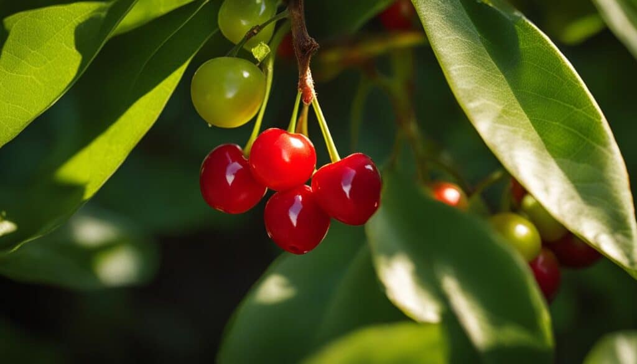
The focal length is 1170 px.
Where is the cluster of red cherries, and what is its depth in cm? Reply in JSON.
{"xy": [292, 193], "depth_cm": 28.5}
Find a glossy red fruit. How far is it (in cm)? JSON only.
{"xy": [349, 188], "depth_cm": 27.5}
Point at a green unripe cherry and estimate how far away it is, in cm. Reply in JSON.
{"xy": [227, 91], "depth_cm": 27.4}
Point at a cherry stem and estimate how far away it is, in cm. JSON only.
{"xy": [269, 84], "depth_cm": 29.0}
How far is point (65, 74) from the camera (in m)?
0.283
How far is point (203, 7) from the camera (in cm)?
30.3
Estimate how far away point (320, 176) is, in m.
0.281
